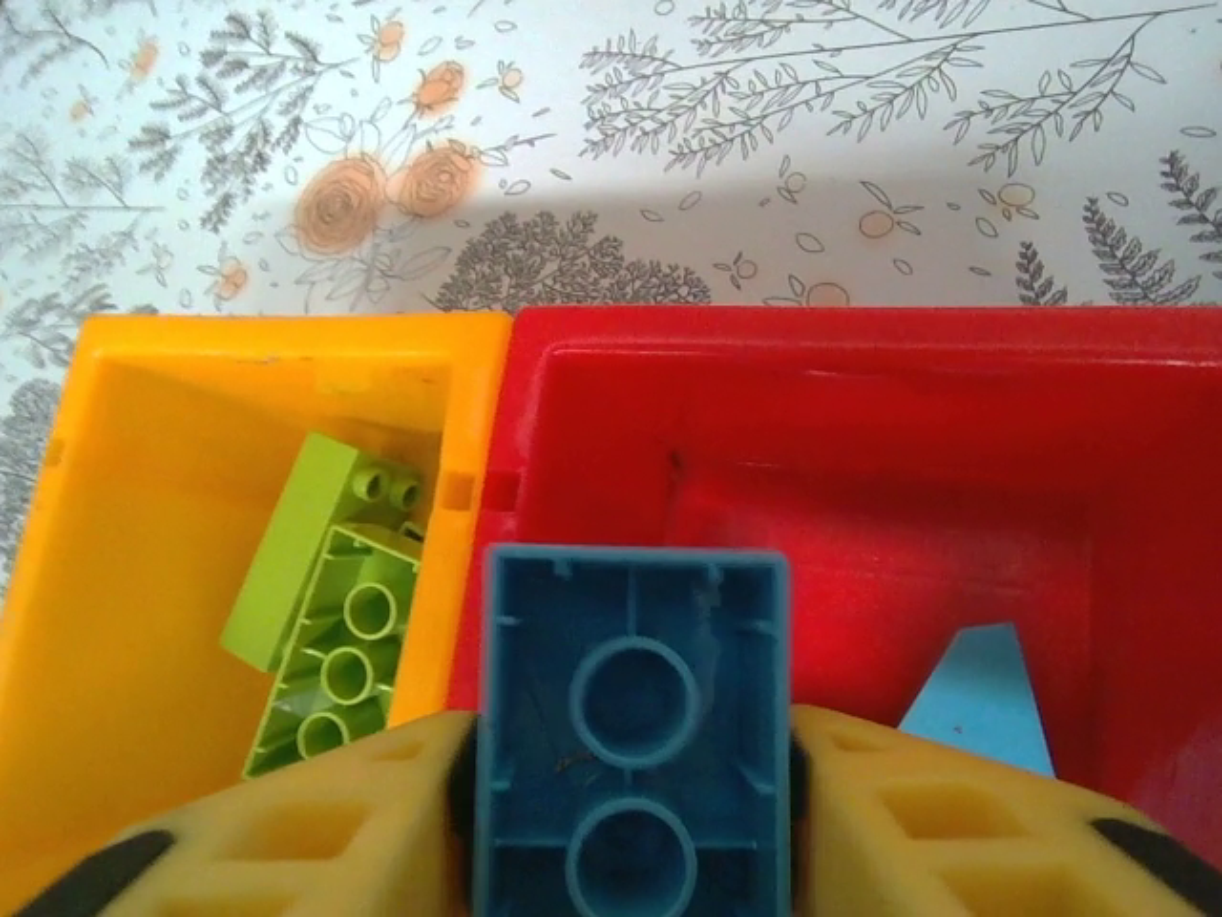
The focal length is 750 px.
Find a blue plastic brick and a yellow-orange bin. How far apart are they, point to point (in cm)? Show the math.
Blue plastic brick: at (634, 726), depth ≈ 8.3 cm
Yellow-orange bin: at (128, 715), depth ≈ 18.2 cm
Gap in the image plane ≈ 12.7 cm
Depth gap = 18.2 − 8.3 = 9.9 cm
Straight-line distance = √(gap in the image plane² + depth gap²) = √(12.7² + 9.9²) = 16.1 cm
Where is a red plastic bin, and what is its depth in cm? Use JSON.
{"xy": [951, 469], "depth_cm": 16.2}
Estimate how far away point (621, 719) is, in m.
0.083
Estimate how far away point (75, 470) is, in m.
0.171
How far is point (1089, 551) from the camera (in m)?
0.162
